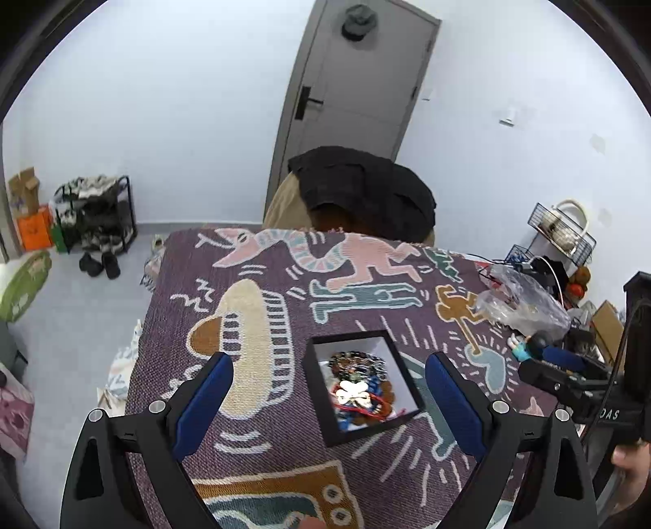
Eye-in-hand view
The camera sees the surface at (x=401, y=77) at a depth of 124 cm.
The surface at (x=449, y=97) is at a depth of 109 cm.
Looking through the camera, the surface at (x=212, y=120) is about 119 cm away.
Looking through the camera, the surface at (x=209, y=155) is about 134 cm away.
